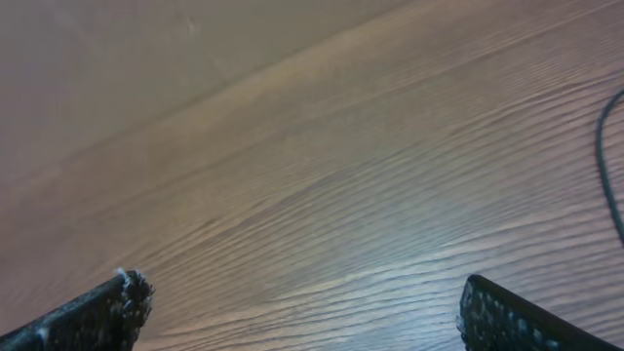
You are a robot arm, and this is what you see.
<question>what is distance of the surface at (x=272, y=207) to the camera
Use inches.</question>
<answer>I'd say 15.1in.</answer>
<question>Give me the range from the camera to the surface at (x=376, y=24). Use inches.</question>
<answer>The depth is 19.2in.</answer>
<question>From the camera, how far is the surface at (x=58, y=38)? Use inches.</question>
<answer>It's about 17.4in away.</answer>
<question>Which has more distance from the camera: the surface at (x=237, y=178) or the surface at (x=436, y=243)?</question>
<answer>Probably the surface at (x=237, y=178).</answer>
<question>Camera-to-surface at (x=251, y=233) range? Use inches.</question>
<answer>Maybe 14.7in.</answer>
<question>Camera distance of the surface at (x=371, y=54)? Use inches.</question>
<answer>It's roughly 18.1in from the lens.</answer>
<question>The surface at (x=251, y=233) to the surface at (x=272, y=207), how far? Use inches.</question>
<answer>It's about 1.6in.</answer>
